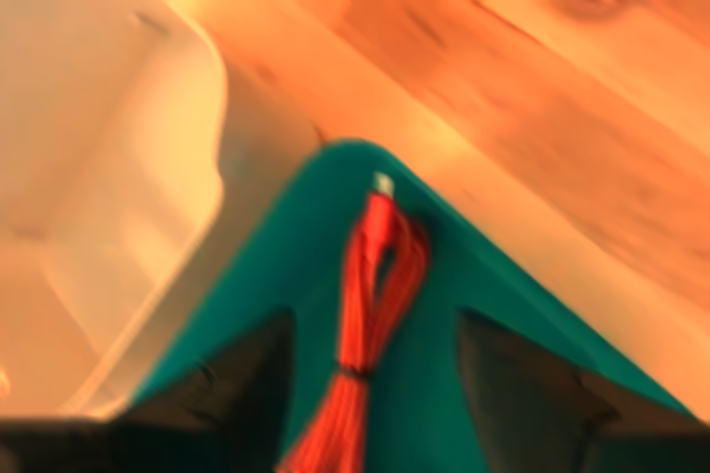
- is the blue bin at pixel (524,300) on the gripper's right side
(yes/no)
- yes
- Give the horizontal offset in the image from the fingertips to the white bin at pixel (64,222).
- left: 18.9 centimetres
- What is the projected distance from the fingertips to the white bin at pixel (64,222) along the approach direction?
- 17.7 centimetres
